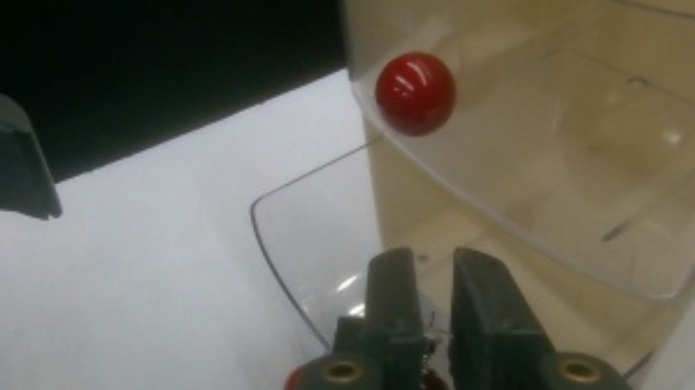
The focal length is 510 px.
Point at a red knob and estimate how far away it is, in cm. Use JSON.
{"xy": [417, 87], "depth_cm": 10.3}
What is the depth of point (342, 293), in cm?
24.5
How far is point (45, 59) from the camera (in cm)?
31.2
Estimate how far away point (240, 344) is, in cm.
23.2
